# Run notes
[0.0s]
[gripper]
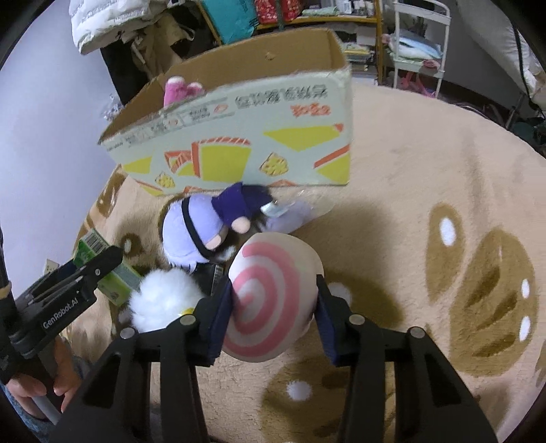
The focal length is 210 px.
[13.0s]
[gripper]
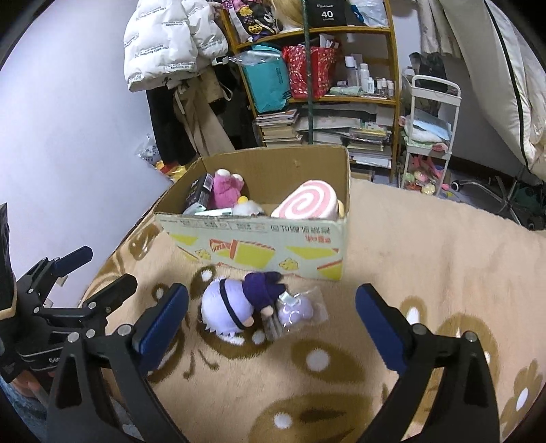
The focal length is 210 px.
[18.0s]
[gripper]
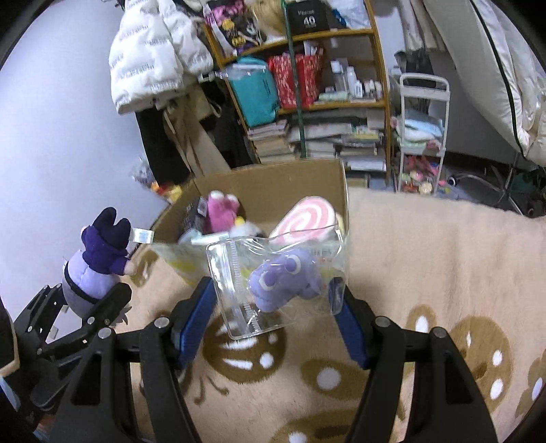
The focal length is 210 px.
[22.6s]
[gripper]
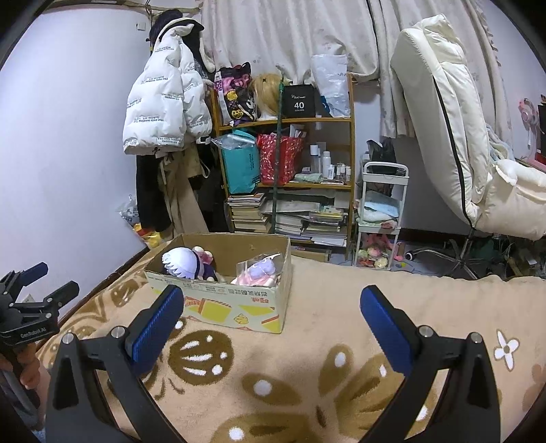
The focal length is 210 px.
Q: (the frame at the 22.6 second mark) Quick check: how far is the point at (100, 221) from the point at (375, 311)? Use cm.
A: 136.5
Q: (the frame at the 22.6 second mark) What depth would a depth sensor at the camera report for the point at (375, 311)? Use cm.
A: 8.6
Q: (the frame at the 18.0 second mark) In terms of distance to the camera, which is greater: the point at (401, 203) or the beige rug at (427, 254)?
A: point at (401, 203)
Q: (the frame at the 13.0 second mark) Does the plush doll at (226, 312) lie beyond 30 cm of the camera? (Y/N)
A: N.
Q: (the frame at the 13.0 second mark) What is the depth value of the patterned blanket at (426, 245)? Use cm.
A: 25.2
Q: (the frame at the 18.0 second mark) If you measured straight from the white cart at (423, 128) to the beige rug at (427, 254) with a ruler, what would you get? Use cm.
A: 63.4
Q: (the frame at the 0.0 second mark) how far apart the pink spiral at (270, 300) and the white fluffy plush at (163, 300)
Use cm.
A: 7.9
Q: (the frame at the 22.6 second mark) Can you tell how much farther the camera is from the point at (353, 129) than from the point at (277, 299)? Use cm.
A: 52.1
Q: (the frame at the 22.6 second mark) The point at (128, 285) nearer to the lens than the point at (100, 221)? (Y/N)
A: Y.
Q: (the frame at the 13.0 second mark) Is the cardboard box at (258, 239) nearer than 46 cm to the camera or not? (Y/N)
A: Y.
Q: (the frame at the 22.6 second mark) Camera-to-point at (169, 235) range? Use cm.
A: 116.3
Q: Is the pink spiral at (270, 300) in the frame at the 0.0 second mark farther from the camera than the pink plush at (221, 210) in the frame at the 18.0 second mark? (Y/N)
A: N.
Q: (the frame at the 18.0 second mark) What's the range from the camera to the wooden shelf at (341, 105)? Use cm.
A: 74.0
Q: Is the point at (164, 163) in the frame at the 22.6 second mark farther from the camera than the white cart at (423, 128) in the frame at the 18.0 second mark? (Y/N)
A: Y.
